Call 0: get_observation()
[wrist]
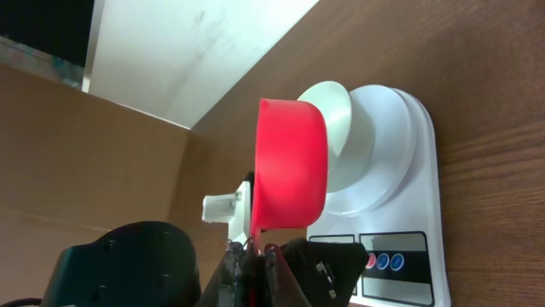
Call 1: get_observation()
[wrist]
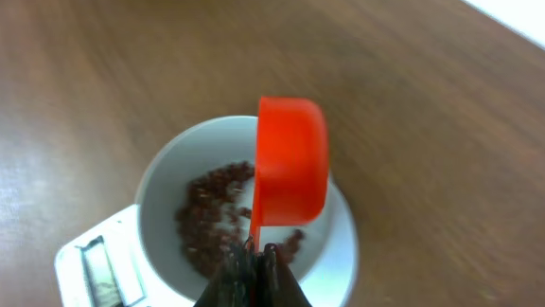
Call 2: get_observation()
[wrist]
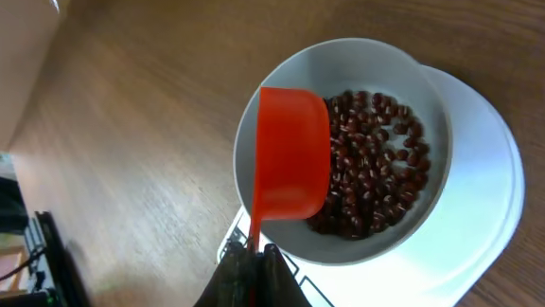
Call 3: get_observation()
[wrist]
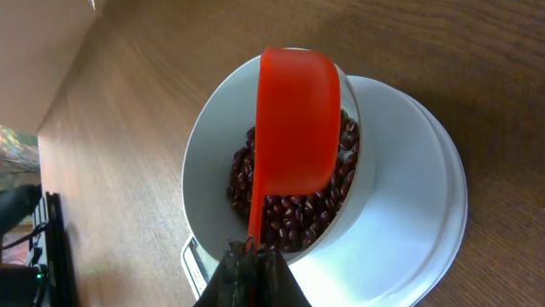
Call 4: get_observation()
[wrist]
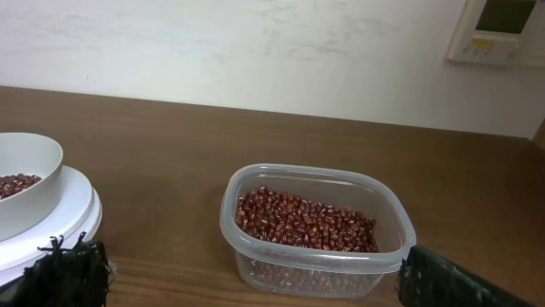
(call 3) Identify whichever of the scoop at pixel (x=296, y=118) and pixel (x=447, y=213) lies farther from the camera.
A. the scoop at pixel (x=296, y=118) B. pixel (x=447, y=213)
B
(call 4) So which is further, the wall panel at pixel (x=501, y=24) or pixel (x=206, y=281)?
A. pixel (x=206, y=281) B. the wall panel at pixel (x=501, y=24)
B
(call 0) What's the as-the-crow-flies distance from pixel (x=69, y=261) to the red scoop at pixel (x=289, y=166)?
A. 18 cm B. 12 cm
B
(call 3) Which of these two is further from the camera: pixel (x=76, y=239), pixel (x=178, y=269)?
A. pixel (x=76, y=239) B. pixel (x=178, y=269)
A
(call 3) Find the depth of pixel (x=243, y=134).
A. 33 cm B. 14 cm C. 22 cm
C
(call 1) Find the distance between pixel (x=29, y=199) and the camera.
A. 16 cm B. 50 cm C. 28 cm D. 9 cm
C
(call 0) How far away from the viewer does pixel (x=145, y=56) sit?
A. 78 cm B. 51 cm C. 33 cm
A
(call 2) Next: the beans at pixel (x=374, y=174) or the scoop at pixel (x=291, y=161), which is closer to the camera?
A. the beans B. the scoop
B
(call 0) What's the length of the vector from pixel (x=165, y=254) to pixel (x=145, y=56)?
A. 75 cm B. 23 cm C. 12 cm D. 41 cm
A
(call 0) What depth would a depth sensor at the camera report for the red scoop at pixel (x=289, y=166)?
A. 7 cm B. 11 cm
B
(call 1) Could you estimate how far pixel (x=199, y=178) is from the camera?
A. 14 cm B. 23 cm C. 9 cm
B
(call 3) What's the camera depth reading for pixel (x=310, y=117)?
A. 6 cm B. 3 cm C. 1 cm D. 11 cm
D
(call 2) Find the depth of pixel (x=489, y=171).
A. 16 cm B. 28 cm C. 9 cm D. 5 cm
A
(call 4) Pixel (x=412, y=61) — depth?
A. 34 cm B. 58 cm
B
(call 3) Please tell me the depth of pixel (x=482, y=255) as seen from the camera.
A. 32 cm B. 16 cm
B
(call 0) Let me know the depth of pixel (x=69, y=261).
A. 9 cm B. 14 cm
B
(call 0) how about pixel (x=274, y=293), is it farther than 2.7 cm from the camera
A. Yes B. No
A
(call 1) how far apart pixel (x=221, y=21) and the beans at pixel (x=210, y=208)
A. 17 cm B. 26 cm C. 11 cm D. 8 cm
B
